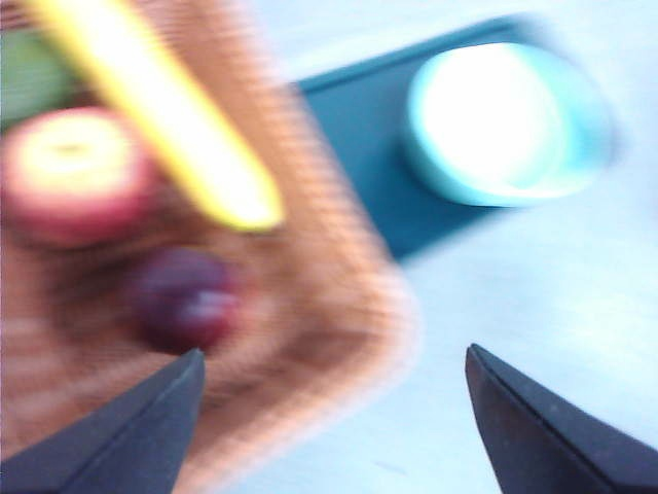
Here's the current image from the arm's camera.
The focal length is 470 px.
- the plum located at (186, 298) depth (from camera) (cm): 22.3
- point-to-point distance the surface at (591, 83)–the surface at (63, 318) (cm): 47.7
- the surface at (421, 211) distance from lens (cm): 35.0
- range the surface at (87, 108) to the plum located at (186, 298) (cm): 11.5
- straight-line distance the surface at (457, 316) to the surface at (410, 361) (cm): 4.9
